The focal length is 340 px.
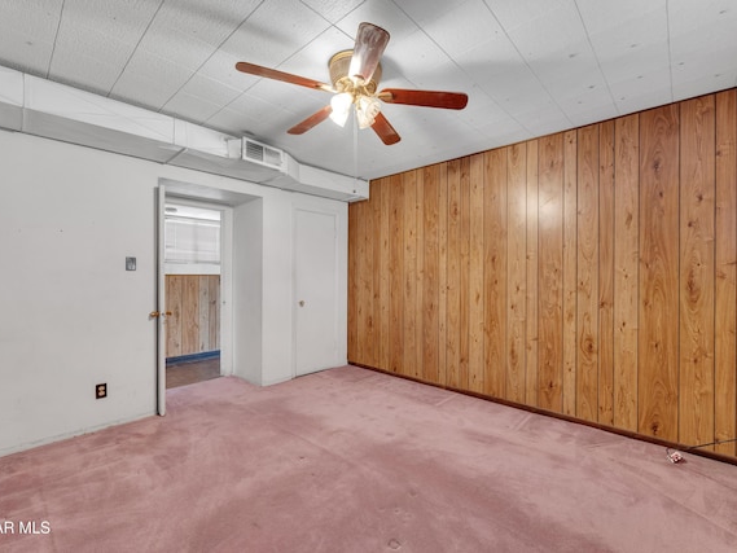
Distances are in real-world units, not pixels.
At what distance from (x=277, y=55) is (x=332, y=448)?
258cm

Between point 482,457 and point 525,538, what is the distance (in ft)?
2.39

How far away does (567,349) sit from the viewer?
9.73 feet

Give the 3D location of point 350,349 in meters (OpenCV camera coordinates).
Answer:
(-0.25, 1.03, 4.88)

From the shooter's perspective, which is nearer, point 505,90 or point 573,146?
point 505,90

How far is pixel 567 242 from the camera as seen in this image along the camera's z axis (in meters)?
2.96

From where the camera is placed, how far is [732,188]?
2258 millimetres

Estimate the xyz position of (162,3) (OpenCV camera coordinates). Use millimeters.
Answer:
(-956, -1270, 1616)

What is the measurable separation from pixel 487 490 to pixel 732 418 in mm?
1774

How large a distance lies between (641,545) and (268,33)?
3.11m

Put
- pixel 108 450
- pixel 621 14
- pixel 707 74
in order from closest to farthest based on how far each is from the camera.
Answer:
1. pixel 621 14
2. pixel 707 74
3. pixel 108 450

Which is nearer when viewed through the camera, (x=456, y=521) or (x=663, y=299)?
(x=456, y=521)

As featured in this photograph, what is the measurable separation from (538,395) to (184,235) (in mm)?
5643

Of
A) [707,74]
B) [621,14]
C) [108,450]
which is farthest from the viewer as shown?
[108,450]

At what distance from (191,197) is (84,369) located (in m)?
2.01

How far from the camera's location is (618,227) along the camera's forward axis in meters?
2.70

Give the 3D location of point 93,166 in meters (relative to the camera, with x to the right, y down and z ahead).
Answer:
(-2.20, -0.88, 2.80)

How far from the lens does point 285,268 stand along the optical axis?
4.17 m

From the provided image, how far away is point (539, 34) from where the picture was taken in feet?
5.79

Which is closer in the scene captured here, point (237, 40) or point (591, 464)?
point (237, 40)

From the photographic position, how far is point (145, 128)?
2.62 metres

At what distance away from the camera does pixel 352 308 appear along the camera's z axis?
4.85m

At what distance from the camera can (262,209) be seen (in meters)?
3.94
